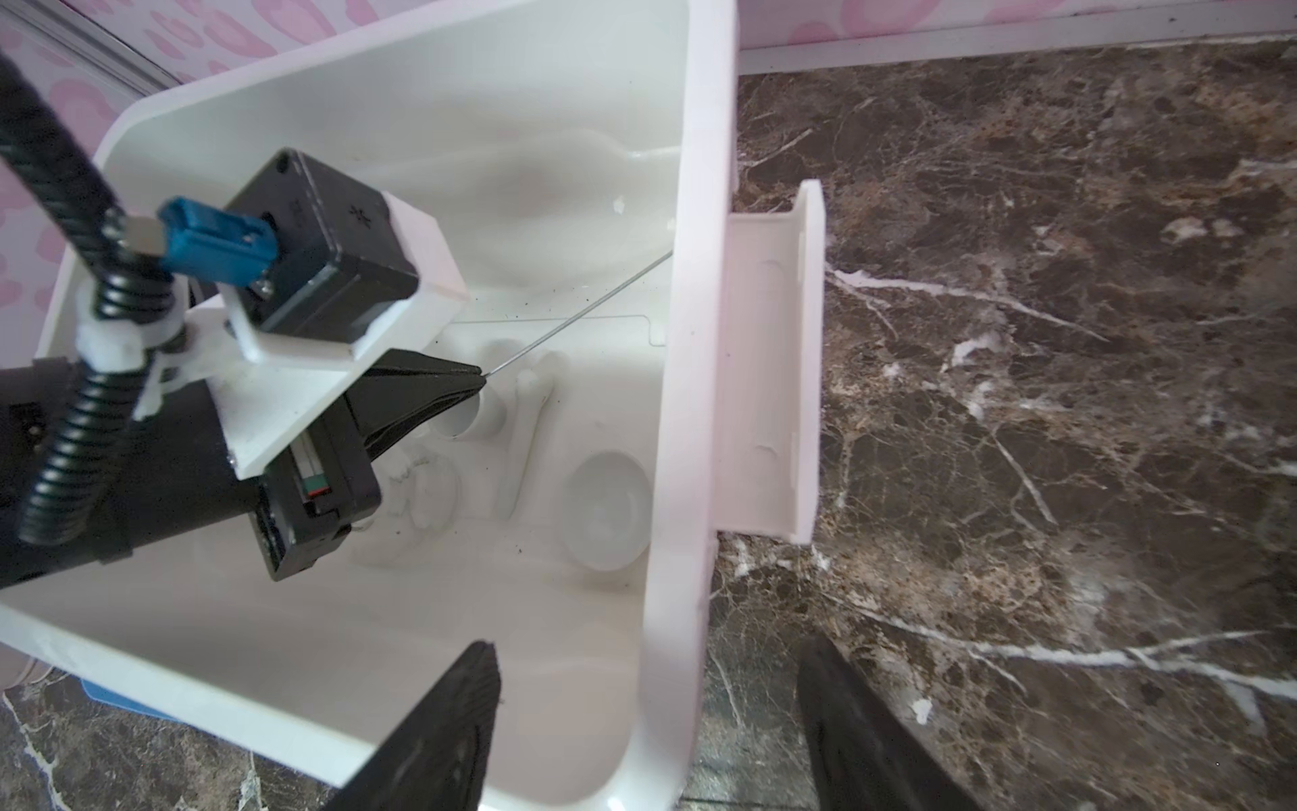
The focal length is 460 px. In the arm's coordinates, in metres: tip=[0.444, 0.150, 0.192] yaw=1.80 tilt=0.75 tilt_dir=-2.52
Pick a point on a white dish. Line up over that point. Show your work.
White dish: pixel (607, 509)
Where the gripper would land: (648, 658)
Error right in the image ~ -0.073 m
Error up in the image ~ 0.031 m
Image right, in the arm's axes = (cos(yaw), sin(yaw)) = (cos(1.80), sin(1.80)) = (-0.227, 0.974)
Image up, in the arm's axes = (-sin(yaw), cos(yaw)) = (-0.974, -0.227)
Move = error right * image right + error up * image up = -0.073 * (-0.227, 0.974) + 0.031 * (-0.974, -0.227) = (-0.014, -0.078) m
New position = tip + move = (0.444, 0.150) + (-0.014, -0.078) = (0.430, 0.072) m
Distance to move = sqrt((-0.014)**2 + (-0.078)**2) = 0.079 m
Lined up before the move (within 0.02 m)? 0.079 >= 0.02, so no
